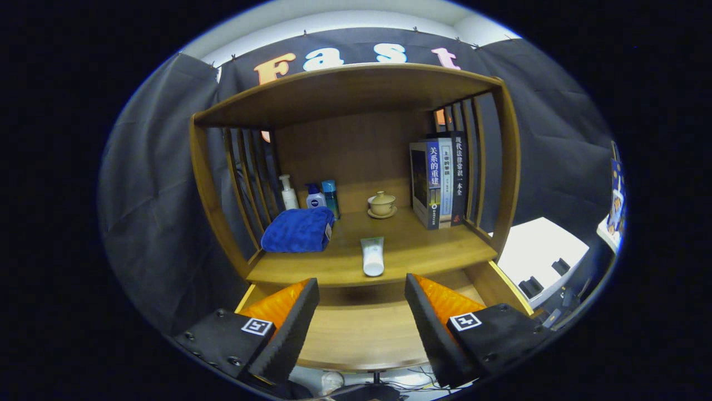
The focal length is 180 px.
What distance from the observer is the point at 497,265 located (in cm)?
31.1

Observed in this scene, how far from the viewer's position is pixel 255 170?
46.1 cm

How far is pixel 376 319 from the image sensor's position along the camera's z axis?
1.154ft

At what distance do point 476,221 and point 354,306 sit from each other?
40.2cm

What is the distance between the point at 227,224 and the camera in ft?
1.067

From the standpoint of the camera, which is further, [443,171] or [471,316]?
[443,171]

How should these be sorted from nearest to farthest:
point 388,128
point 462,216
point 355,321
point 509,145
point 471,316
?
point 471,316 < point 509,145 < point 355,321 < point 462,216 < point 388,128

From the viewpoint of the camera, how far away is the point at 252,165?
45.6 cm

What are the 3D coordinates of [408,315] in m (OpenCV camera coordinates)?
(0.112, 0.294, 0.353)

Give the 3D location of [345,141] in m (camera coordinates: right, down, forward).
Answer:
(-0.052, -0.261, 0.584)

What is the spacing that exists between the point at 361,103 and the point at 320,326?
2.139 ft

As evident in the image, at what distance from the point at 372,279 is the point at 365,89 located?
1.430ft

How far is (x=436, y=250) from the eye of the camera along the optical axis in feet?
1.270

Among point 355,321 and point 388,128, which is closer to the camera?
point 355,321

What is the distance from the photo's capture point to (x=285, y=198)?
60.3cm

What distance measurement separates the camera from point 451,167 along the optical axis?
40.4 cm

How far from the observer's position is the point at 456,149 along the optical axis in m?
0.385

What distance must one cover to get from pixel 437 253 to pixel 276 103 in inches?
20.01

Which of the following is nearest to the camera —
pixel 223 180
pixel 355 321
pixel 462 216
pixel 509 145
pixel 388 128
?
pixel 509 145

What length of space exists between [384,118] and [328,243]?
19.41 inches

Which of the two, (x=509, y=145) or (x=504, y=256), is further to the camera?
(x=504, y=256)

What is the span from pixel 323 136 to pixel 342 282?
1.711 feet

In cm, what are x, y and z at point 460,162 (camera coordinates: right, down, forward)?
(25.0, -13.0, 39.9)
